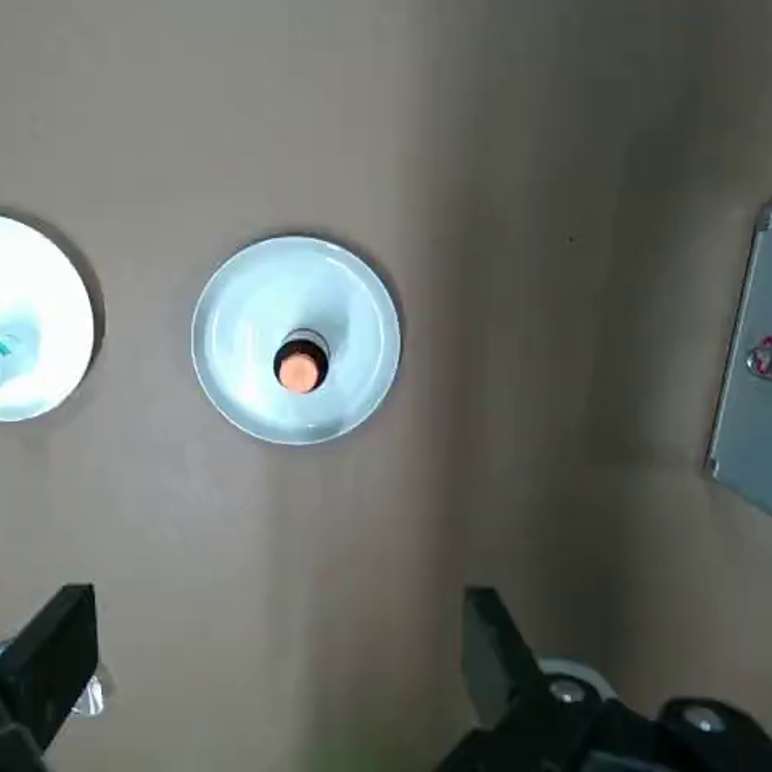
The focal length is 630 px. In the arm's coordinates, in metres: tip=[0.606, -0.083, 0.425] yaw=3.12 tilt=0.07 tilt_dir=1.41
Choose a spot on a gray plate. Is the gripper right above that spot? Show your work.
Gray plate: at (353, 306)
Where the gripper would land: (317, 377)
Offset right in the image ~ 0.029 m
Offset up in the image ~ 0.048 m
Image right, in the arm's axes = (cos(yaw), sin(yaw)) = (cos(3.12), sin(3.12)) = (-1.000, 0.022)
Image up, in the arm's axes = (-sin(yaw), cos(yaw)) = (-0.022, -1.000)
Move = offset right * image right + offset up * image up = 0.029 * (-1.000, 0.022) + 0.048 * (-0.022, -1.000) = (-0.030, -0.047) m
New position = tip + move = (0.606, -0.083) + (-0.030, -0.047) = (0.576, -0.130) m
Length of the move = sqrt((-0.030)**2 + (-0.047)**2) = 0.056 m
Lined up (within 0.02 m)? 0.056 >= 0.02, so no
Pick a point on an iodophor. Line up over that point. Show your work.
Iodophor: at (301, 365)
Where the gripper would land: (317, 377)
Offset right in the image ~ -0.012 m
Offset up in the image ~ 0.009 m
Image right, in the arm's axes = (cos(yaw), sin(yaw)) = (cos(3.12), sin(3.12)) = (-1.000, 0.022)
Image up, in the arm's axes = (-sin(yaw), cos(yaw)) = (-0.022, -1.000)
Move = offset right * image right + offset up * image up = -0.012 * (-1.000, 0.022) + 0.009 * (-0.022, -1.000) = (0.012, -0.009) m
New position = tip + move = (0.606, -0.083) + (0.012, -0.009) = (0.618, -0.092) m
Length of the move = sqrt(0.012**2 + (-0.009)**2) = 0.015 m
Lined up before moving (within 0.02 m)? 0.015 < 0.02, so yes
